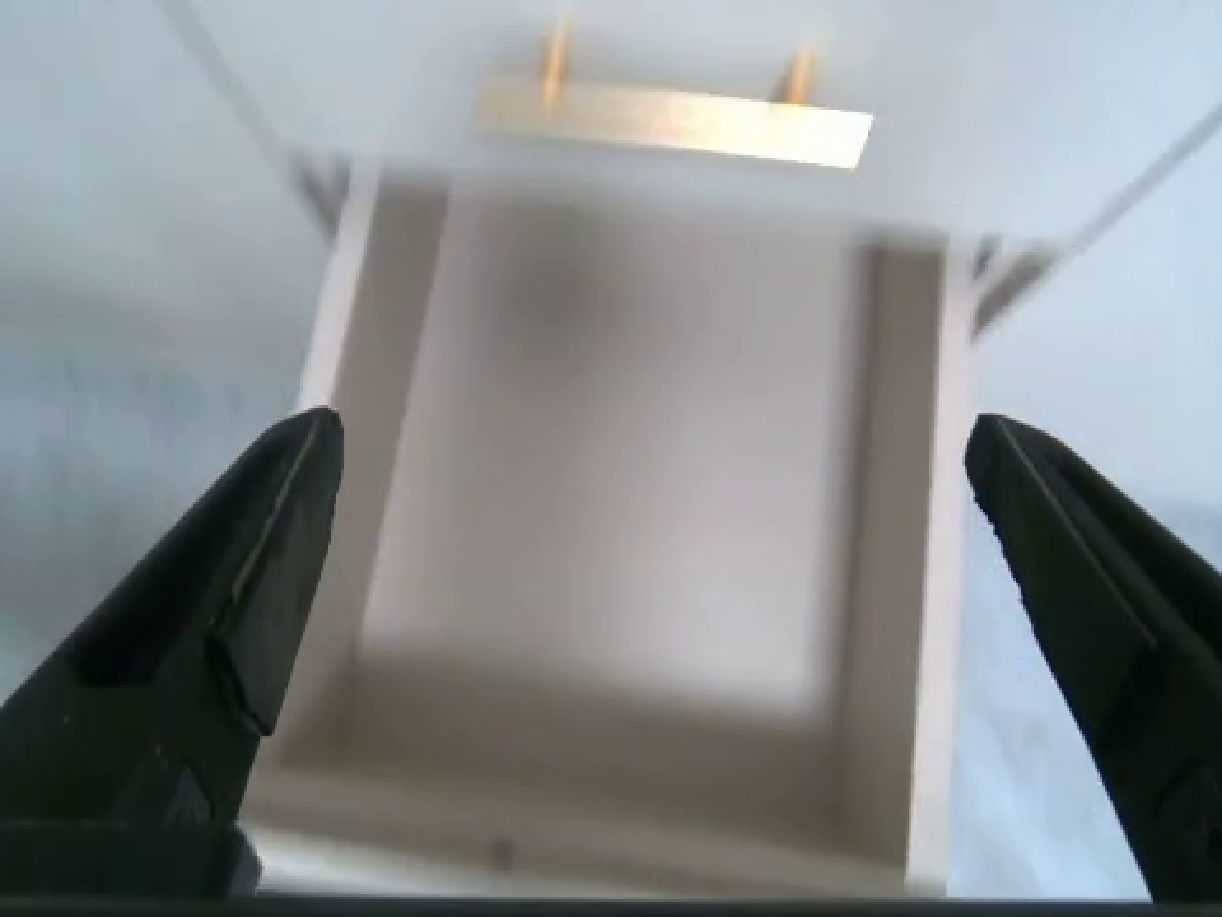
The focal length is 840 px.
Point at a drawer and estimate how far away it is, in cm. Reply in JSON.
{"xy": [1029, 98], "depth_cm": 29.9}
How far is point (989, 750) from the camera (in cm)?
86.4
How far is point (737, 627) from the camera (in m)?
0.568
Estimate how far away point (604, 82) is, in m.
0.314
